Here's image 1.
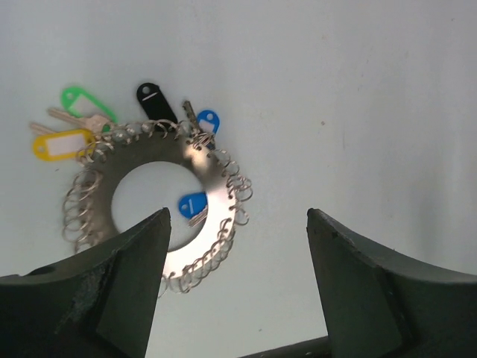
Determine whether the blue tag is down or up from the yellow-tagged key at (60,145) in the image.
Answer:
down
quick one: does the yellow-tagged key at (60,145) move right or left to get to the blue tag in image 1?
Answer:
right
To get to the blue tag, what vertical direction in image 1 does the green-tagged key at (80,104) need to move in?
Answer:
down
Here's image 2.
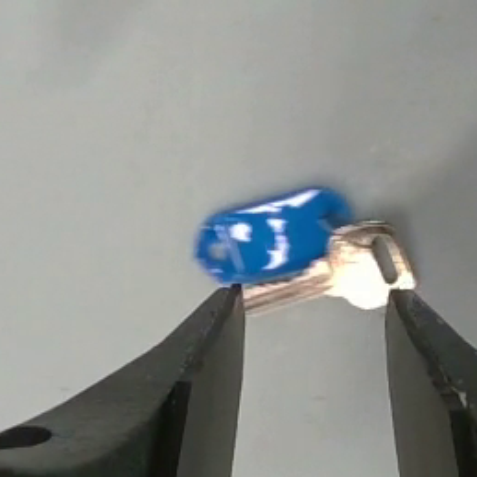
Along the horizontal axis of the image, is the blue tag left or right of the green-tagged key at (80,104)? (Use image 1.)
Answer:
right
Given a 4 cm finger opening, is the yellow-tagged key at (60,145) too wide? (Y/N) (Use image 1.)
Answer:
N
